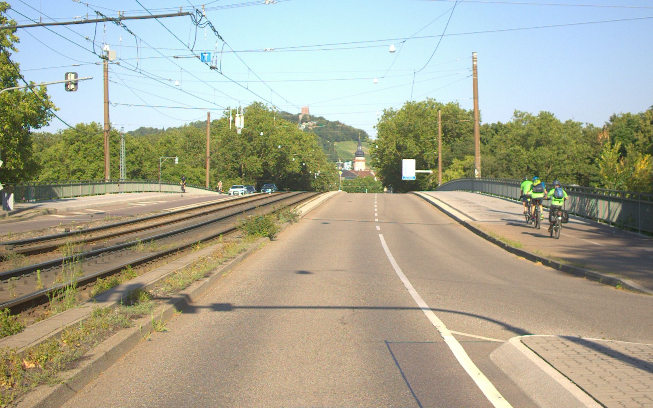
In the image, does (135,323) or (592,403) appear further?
(135,323)

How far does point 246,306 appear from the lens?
1567 centimetres

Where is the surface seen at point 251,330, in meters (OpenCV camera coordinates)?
(-0.81, 1.45, 13.05)

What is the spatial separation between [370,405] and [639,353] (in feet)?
9.87

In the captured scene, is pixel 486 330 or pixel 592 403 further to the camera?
pixel 486 330

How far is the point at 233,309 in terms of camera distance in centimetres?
1532

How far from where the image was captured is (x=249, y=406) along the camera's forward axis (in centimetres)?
846

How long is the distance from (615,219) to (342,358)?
30.9m

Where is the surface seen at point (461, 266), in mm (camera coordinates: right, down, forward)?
(2816, 1362, 23918)

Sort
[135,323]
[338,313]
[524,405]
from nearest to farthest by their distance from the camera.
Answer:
[524,405] → [135,323] → [338,313]

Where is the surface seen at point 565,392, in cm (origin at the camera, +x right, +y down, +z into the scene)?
(173, 137, 837)

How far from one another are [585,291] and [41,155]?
5384 cm

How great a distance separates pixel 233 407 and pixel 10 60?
60.7 m

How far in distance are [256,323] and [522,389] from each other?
5325 millimetres

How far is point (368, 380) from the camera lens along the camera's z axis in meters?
9.55

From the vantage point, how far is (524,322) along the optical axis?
45.7 feet

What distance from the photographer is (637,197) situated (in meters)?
41.5

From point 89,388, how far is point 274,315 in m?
6.08

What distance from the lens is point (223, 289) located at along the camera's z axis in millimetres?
18201

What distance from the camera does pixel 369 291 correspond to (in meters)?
18.0

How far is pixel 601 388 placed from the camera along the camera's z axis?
334 inches

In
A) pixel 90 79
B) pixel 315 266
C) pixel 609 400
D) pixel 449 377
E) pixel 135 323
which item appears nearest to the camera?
pixel 609 400

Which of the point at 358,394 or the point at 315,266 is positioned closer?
the point at 358,394
